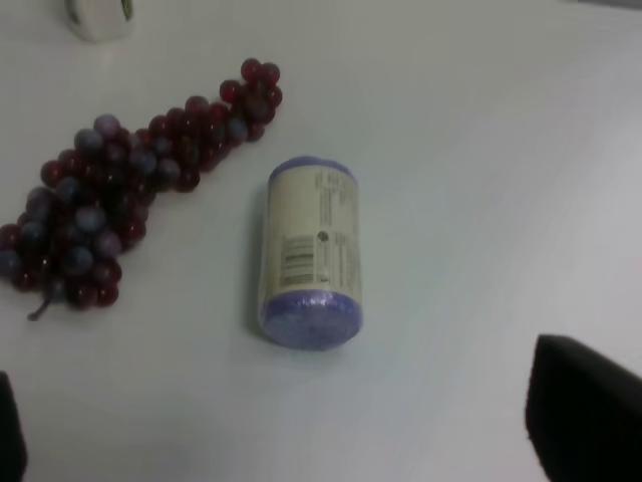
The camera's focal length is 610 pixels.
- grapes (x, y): (120,200)
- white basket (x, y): not in frame
